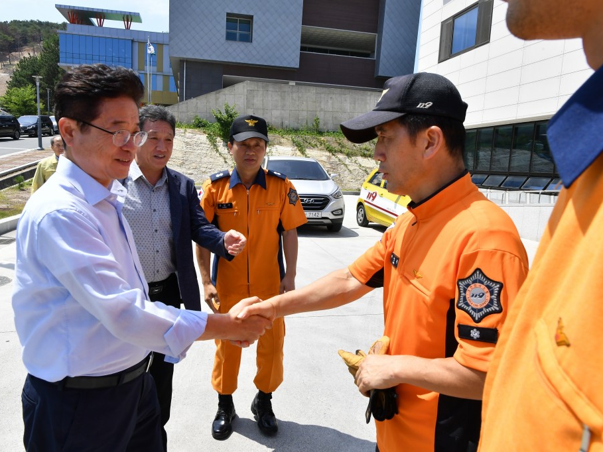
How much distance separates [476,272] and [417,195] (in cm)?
47

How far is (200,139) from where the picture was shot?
2187 centimetres

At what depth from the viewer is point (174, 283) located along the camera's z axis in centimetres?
296

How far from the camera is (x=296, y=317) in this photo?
5.11 meters

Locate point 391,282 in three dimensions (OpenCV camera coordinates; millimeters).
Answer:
(365, 227, 1744)

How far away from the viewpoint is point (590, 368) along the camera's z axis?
1.74 feet

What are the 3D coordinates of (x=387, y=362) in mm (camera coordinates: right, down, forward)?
(289, 460, 1445)

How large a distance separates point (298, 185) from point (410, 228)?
8.57 meters

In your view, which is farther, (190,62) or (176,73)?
(176,73)

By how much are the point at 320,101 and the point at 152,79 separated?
139ft

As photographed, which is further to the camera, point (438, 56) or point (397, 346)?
point (438, 56)

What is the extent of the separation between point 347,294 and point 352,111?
80.2 feet

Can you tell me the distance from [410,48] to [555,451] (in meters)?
37.4

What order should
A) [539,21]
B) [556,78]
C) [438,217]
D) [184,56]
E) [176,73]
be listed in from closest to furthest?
[539,21] < [438,217] < [556,78] < [184,56] < [176,73]

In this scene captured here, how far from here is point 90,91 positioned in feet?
5.47

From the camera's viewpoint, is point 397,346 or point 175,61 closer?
point 397,346

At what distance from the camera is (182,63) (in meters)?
32.3

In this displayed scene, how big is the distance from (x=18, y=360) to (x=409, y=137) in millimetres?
3956

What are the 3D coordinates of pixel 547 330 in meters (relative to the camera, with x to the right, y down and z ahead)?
(0.35, 0.15, 0.61)

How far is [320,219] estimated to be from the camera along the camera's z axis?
10.0 m

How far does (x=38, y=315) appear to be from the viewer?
1.54m

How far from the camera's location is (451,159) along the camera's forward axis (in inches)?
64.8

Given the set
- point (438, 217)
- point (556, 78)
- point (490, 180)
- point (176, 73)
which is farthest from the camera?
point (176, 73)
